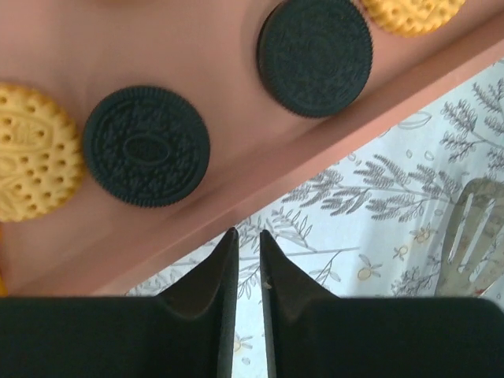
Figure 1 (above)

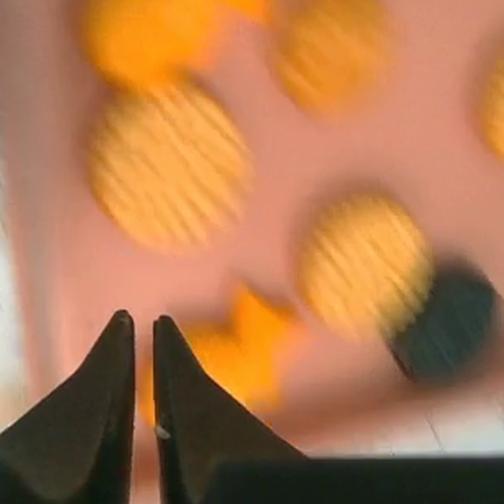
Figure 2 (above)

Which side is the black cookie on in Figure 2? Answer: right
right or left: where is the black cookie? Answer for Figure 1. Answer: left
